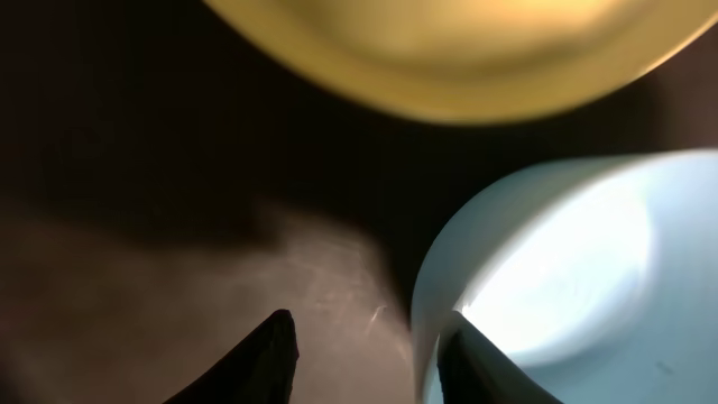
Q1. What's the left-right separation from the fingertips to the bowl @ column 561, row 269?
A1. I'd say 6.9cm right.

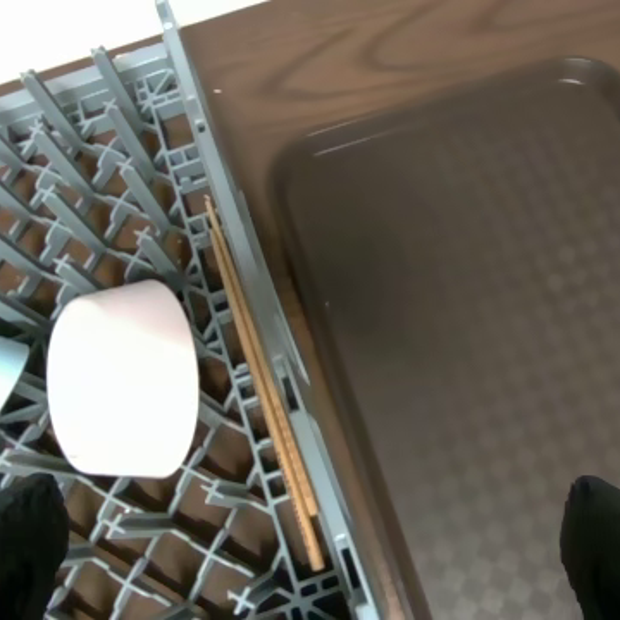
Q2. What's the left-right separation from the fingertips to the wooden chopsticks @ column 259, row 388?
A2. I'd say 3.0cm left.

